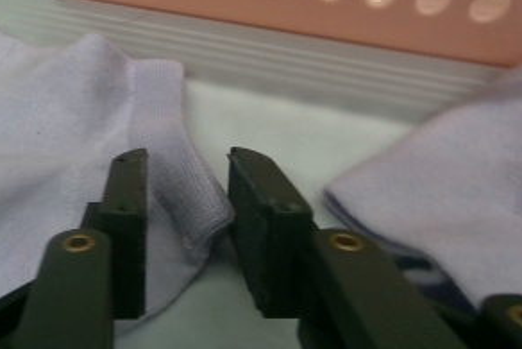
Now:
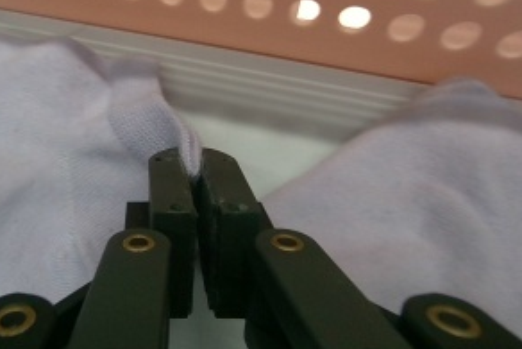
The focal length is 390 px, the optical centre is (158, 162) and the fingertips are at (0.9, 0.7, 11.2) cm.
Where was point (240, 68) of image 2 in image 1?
[307, 53]
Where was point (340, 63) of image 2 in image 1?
[410, 46]
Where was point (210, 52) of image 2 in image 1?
[275, 37]
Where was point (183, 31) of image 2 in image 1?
[249, 15]
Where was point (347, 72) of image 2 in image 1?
[417, 56]
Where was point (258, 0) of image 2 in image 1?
out of view
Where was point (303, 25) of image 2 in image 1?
[375, 7]
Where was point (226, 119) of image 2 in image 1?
[297, 101]
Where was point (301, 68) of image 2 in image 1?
[368, 52]
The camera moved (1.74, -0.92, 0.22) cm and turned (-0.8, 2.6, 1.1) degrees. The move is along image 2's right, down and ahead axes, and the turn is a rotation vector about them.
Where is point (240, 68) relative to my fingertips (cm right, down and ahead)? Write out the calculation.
Same point in image 1: (307, 53)
Lens distortion: small
With the camera's turn undone = (307, 53) rotated by (0.8, -2.6, -1.1) degrees = (285, 46)
Disparity in x = 285 − 240 = 45 px
Pixels from centre = 285 − 158 = 127 px
Depth = (focal length × move right − pixels from centre × move ahead) / disparity = (390 × 1.74 − 127 × 0.22) / 45 = (678.6 − 27.94) / 45 = 650.66 / 45 = 14.5 cm
Right of the camera = (x − centre x) × depth / focal length = (240 − 158) × 14.5 / 390 = 3.0 cm
Down from the camera = (y − centre y) × depth / focal length = (68 − 162) × 14.5 / 390 = -3.5 cm
From the fingertips = (right, down, depth) − fingertips = (3.0, -3.5, 14.5) − (0.9, 0.7, 11.2) = (2.1, -4.2, 3.3) cm
Would closing now pinch that exact spot? no
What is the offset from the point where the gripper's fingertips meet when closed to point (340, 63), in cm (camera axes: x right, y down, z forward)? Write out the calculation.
Same point in image 1: (410, 46)
Lens distortion: small
With the camera's turn undone = (410, 46) rotated by (0.8, -2.6, -1.1) degrees = (384, 39)
Disparity in x = 384 − 340 = 44 px
Pixels from centre = 384 − 158 = 226 px
Depth = (focal length × move right − pixels from centre × move ahead) / disparity = (390 × 1.74 − 226 × 0.22) / 44 = (678.6 − 49.72) / 44 = 628.88 / 44 = 14.3 cm
Right of the camera = (x − centre x) × depth / focal length = (340 − 158) × 14.3 / 390 = 6.7 cm
Down from the camera = (y − centre y) × depth / focal length = (63 − 162) × 14.3 / 390 = -3.6 cm
From the fingertips = (right, down, depth) − fingertips = (6.7, -3.6, 14.3) − (0.9, 0.7, 11.2) = (5.8, -4.3, 3.1) cm
Would closing now pinch that exact spot? no
